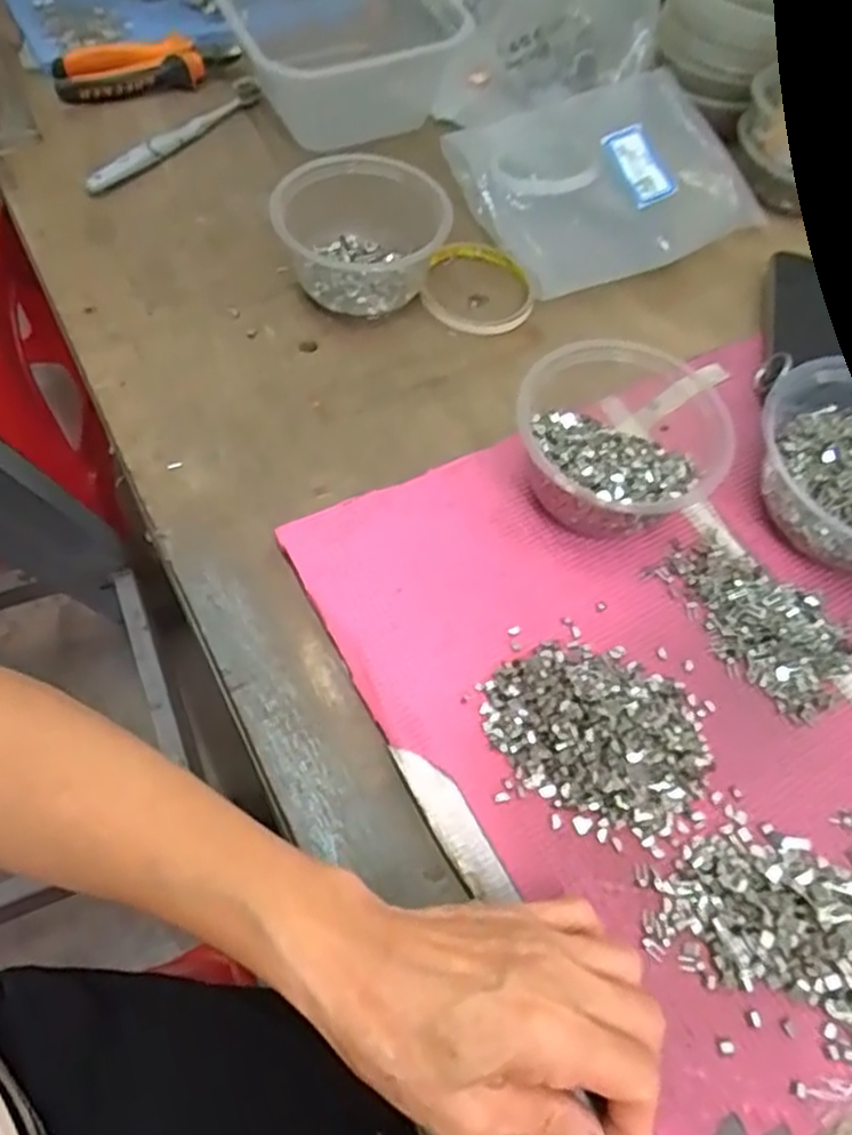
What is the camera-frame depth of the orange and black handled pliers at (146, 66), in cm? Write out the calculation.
Opposite edges: (53, 81), (241, 54)
True size across the line of sight ≈ 15.8 cm
Size in pixels = √((241 - 53)² + (81 - 54)²) = 190 px
Focal length ≈ 790 px
Distance = focal length · true size / size in pixels = 790 · 15.8 / 190 = 65.7 cm
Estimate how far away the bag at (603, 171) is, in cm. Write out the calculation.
Opposite edges: (476, 221), (723, 143)
True size across the line of sight ≈ 19.9 cm
Size in pixels = √((723 - 476)² + (221 - 143)²) = 259 px
Distance = focal length · true size / size in pixels = 790 · 19.9 / 259 = 60.7 cm
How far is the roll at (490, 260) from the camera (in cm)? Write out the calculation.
Opposite edges: (419, 293), (534, 293)
True size across the line of sight ≈ 8.3 cm
Size in pixels = 534 - 419 = 115 px
Distance = focal length · true size / size in pixels = 790 · 8.3 / 115 = 57.0 cm
